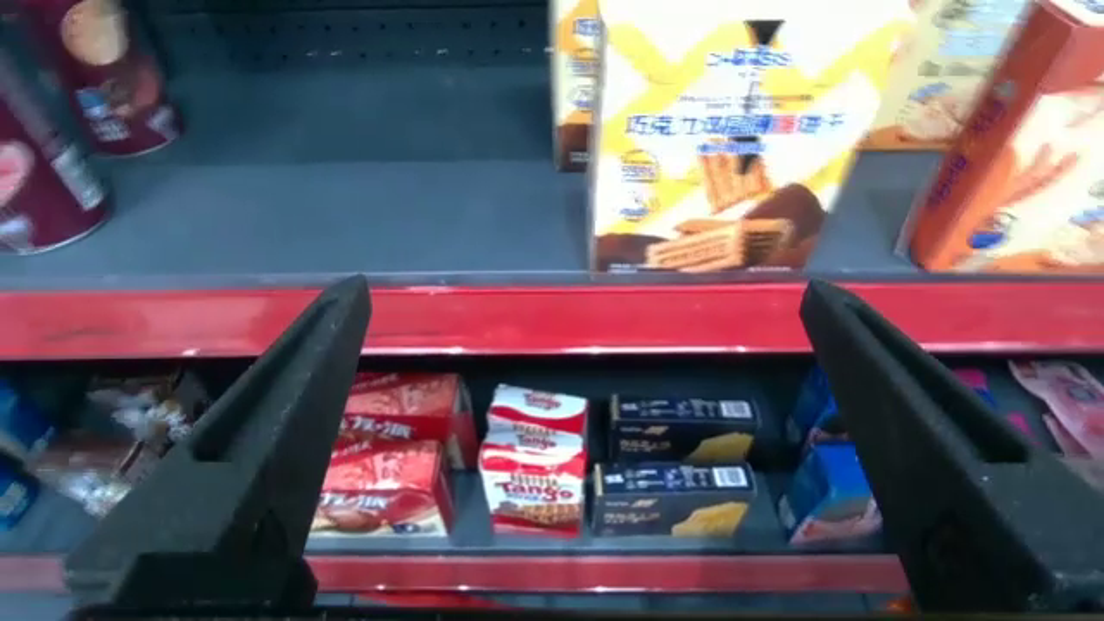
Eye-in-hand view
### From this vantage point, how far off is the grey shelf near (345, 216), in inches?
14.4

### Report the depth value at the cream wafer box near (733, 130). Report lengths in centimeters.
24.6

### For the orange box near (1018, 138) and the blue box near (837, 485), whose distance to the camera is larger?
blue box

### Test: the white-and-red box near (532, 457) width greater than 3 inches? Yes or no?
yes

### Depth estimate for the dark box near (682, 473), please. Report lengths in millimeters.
575

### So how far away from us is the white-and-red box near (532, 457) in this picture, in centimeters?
54.9

